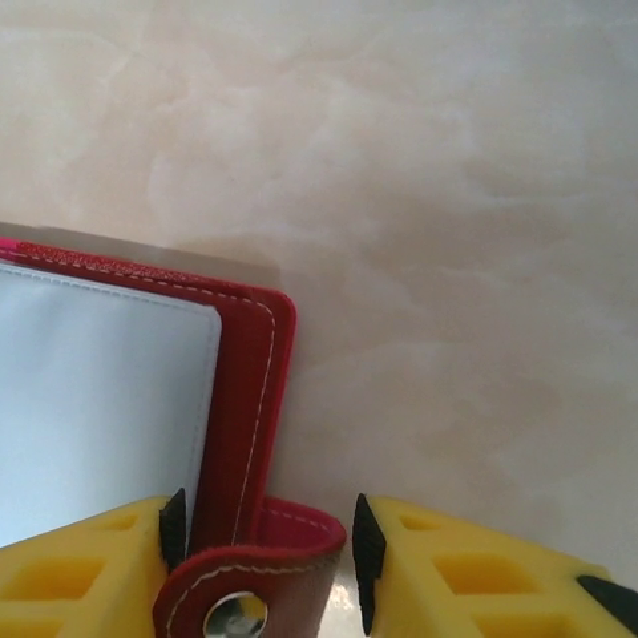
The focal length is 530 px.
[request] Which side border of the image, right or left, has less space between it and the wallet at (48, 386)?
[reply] left
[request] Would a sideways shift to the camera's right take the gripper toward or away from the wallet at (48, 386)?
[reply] away from
